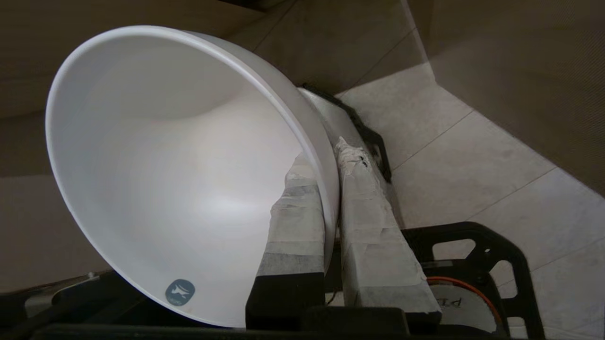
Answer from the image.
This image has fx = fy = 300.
[request] Depth reading at the small grey logo @ (181, 288) in inches?
[reply] Roughly 5.7 inches.
[request] How wide is the small grey logo @ (181, 288), so I know how far to open the claw in inches?
[reply] Roughly 0.5 inches.
